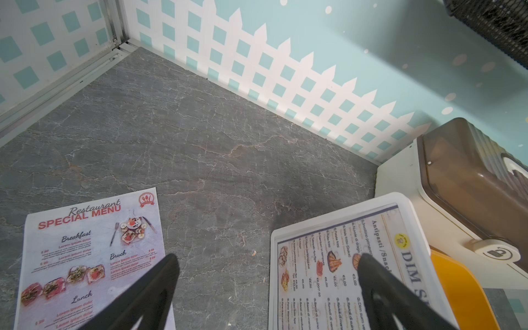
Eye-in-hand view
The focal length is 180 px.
* **end effector lateral offset to the menu at x=94, y=244 (cm; use signs: + is right):** -22
* **the menu at x=94, y=244 camera depth (cm):** 24
